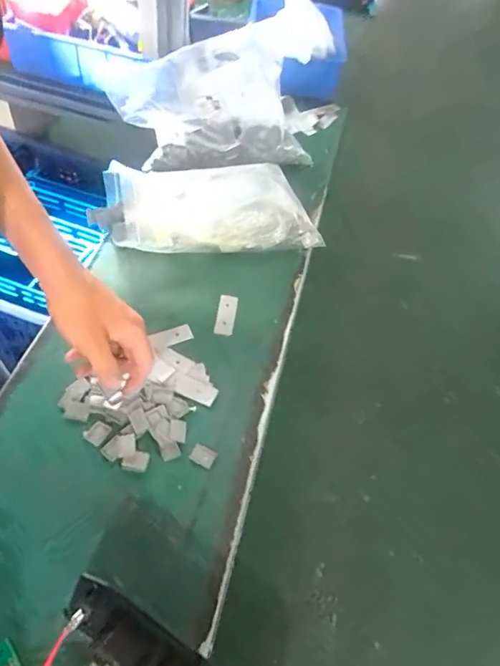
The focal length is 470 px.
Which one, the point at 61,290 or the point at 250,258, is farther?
the point at 250,258

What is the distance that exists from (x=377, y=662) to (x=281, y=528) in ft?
1.024

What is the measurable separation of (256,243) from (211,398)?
0.235 metres

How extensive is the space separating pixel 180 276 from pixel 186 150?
0.787 ft

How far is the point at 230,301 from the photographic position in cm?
61.2

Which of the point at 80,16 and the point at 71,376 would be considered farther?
the point at 80,16

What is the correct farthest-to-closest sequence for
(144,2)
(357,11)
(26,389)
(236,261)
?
(357,11), (144,2), (236,261), (26,389)

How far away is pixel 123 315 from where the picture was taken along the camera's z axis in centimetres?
43.2

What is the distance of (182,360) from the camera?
1.823ft

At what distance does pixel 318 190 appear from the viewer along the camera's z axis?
2.547ft

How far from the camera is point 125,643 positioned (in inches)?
13.58

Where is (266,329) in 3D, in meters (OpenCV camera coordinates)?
(0.021, -0.004, 0.598)

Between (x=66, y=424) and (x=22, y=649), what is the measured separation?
198 mm

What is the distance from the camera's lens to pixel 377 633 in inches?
35.94

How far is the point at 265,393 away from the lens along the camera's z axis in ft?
1.778

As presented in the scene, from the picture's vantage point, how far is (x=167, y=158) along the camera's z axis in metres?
0.748

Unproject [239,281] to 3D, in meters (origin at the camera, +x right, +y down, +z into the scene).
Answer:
(-0.014, -0.070, 0.636)

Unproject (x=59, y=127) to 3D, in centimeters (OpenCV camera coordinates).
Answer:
(-38.3, -41.3, 94.9)

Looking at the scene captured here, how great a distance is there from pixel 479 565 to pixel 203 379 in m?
0.588

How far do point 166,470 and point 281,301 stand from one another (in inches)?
10.59

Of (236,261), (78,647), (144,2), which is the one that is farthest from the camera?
(144,2)

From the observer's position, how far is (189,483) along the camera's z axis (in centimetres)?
47.1

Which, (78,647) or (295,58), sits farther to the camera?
(295,58)
